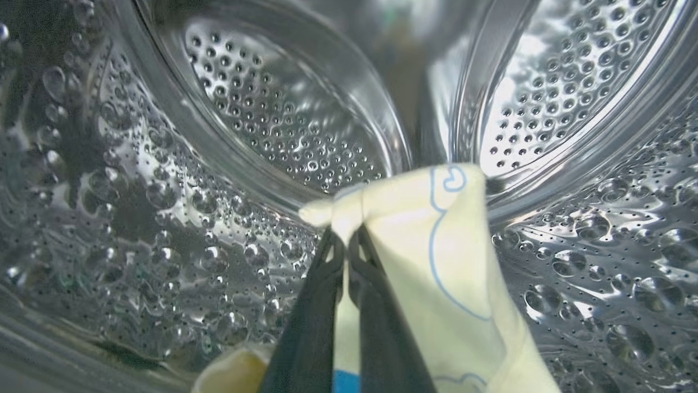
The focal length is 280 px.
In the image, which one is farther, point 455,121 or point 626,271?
point 455,121

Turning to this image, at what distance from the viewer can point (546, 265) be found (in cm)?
24.1

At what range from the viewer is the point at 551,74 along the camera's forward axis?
0.24 meters

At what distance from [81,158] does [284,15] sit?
0.636ft

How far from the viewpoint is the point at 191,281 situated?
21.5 centimetres

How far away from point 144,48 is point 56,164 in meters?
0.13

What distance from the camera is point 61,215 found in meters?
0.17

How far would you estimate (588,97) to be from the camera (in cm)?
24.6

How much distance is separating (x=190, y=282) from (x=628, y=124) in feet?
1.31

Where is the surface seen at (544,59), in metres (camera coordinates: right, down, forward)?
(0.175, -0.123, 0.240)

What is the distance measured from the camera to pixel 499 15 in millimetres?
224

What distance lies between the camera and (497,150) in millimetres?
283

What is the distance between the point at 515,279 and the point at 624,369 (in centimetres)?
9.0

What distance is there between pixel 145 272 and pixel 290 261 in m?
0.12

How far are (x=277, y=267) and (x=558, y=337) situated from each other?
0.23 m

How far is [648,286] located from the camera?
0.18m

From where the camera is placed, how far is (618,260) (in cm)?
20.5

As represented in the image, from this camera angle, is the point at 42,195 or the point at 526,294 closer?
the point at 42,195

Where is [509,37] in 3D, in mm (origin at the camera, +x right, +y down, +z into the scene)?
(140, -139, 233)

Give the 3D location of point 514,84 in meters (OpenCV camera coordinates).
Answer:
(0.155, -0.105, 0.254)
